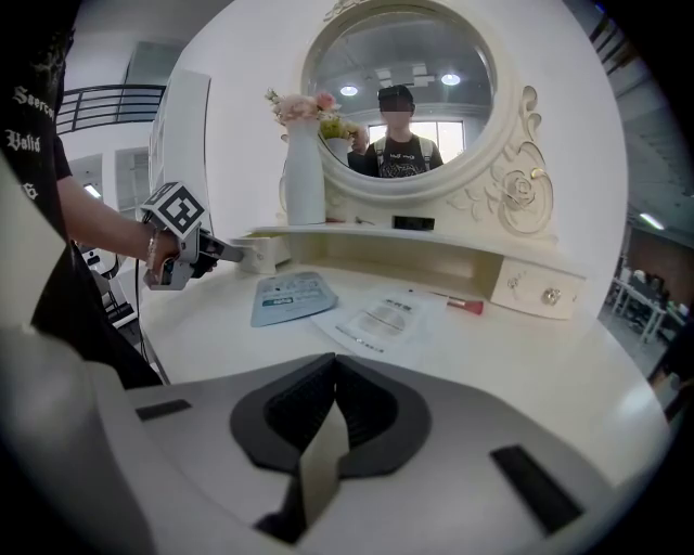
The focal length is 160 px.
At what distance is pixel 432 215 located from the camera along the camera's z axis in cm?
29.2

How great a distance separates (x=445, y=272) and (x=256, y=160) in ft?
2.193

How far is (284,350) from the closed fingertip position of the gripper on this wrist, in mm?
64

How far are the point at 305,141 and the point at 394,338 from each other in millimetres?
392

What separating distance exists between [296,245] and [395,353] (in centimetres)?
30.1

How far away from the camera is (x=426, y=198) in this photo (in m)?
0.281

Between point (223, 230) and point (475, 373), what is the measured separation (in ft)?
3.413

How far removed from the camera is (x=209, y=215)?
790 millimetres

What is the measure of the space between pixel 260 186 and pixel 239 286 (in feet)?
1.338

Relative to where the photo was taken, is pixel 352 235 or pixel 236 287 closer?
pixel 236 287

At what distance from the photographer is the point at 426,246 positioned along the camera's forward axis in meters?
0.312

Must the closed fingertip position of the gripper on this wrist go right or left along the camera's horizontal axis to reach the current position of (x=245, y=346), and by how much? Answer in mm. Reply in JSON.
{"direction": "left", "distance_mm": 93}

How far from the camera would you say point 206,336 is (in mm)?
156

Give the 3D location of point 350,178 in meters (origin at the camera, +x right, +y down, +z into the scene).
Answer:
(0.018, -0.216, 0.323)

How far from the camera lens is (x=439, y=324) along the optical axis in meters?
0.168

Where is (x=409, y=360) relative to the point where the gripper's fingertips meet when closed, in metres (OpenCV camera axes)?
(0.066, 0.021, 0.023)

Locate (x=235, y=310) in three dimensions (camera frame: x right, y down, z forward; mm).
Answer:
(-151, 47, 205)

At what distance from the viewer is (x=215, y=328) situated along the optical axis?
0.555ft

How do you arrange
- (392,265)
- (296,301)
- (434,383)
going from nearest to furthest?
(434,383), (296,301), (392,265)

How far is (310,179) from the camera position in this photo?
0.309 meters

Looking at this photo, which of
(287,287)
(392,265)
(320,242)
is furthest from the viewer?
(320,242)

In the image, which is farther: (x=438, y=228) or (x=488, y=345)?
(x=438, y=228)

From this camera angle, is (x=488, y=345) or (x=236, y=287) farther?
(x=236, y=287)

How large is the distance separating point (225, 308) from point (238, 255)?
0.131 meters

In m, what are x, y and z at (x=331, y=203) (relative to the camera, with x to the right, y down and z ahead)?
(-0.028, -0.185, 0.386)

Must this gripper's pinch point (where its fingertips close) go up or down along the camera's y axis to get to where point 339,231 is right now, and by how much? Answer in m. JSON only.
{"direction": "up", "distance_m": 0.131}

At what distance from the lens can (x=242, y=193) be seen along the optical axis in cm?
56.4
